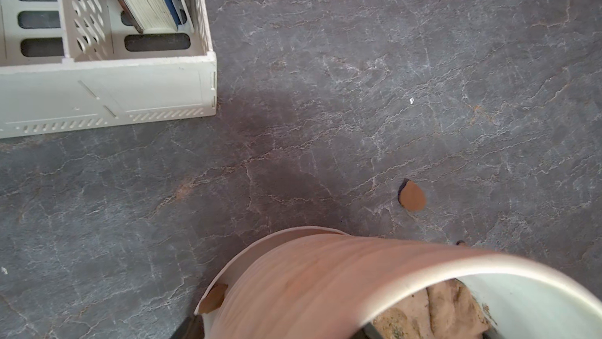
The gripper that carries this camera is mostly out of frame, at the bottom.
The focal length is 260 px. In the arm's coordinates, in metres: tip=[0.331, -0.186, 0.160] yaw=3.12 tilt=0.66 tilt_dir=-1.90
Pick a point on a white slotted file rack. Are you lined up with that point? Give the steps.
White slotted file rack: pixel (62, 87)
Going straight down, the gripper lands at: (275, 326)
Offset right in the picture ≈ -0.118 m
Offset up in the picture ≈ 0.113 m
Picture right, in the arm's axes = (cos(yaw), sin(yaw)) = (cos(3.12), sin(3.12)) = (-1.000, 0.022)
Picture up, in the arm's axes = (-sin(yaw), cos(yaw)) = (-0.022, -1.000)
Move = offset right × picture right + offset up × picture up = -0.118 × (-1.000, 0.022) + 0.113 × (-0.022, -1.000) = (0.116, -0.116) m
Goal = tip + move = (0.331, -0.186) + (0.116, -0.116) = (0.447, -0.302) m
Distance to move = √(0.116² + (-0.116)²) = 0.164 m
Lined up (within 0.02 m)? 0.164 ≥ 0.02, so no
